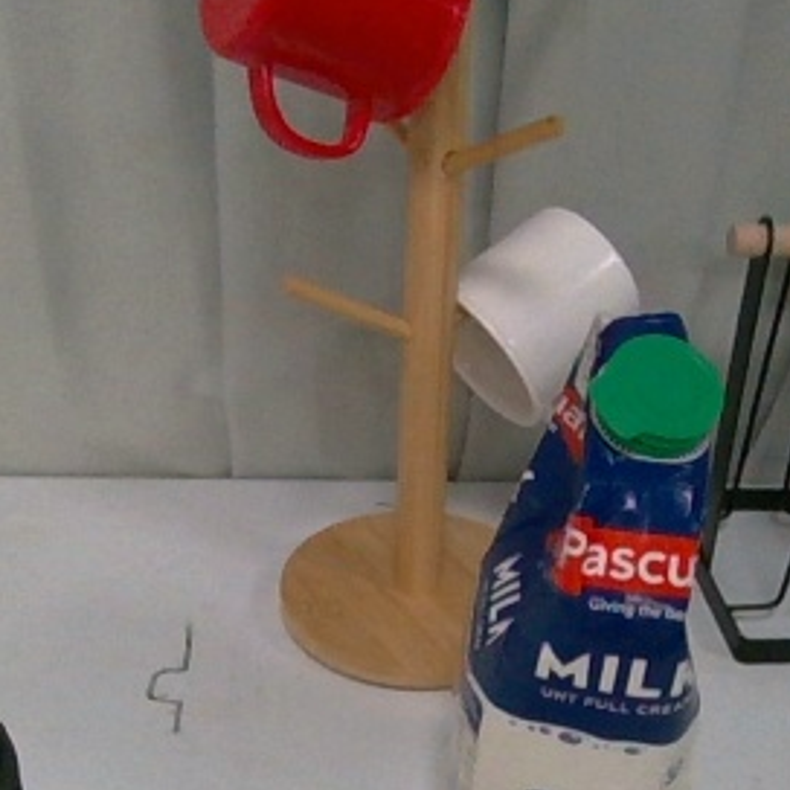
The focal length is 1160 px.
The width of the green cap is 31mm.
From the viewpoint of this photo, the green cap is 286mm away.
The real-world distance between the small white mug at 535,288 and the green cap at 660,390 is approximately 191mm.
